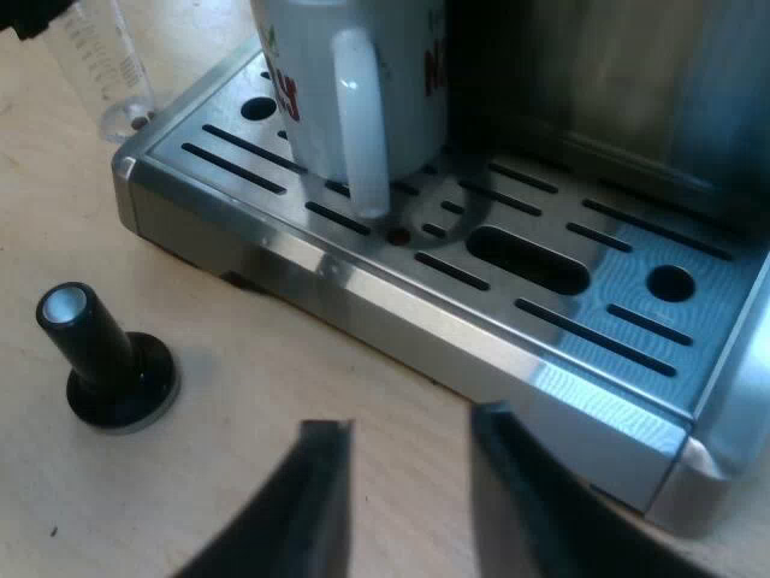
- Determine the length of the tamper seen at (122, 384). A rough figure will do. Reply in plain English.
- 3 inches or so.
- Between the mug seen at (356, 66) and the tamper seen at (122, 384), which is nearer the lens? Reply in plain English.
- The mug sits closer.
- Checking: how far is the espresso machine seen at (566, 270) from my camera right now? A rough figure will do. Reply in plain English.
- I'd estimate 12 inches.
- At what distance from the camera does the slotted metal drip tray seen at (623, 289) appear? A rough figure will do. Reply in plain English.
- 12 inches, roughly.
